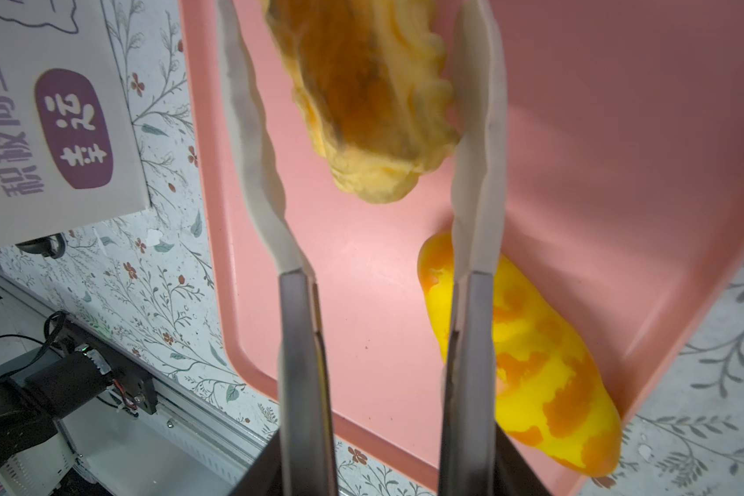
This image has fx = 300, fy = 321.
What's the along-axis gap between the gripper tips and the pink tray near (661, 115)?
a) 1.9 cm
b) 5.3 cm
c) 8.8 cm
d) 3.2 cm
b)
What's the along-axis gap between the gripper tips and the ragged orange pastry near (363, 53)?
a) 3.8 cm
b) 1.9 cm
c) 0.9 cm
a)
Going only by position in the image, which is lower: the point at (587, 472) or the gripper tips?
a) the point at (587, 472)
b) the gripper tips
a)
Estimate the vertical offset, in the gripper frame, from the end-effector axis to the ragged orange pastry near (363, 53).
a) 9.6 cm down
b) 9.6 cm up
b)
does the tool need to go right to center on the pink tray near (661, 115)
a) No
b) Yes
b)
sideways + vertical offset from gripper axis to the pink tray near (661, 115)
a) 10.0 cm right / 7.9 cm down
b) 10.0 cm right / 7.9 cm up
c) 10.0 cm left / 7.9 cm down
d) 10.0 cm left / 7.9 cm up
b)
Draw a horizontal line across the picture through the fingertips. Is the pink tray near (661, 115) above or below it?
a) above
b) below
a)
